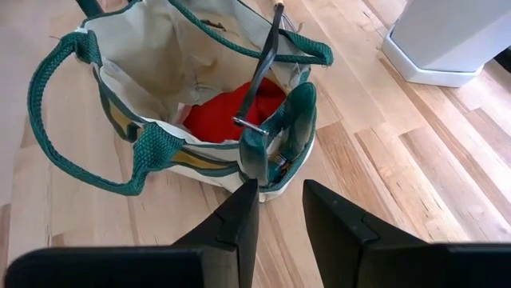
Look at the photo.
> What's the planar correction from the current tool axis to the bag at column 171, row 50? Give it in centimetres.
It's 9.7 cm left and 5.3 cm up.
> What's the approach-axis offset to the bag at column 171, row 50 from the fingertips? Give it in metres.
Around 0.167 m to go.
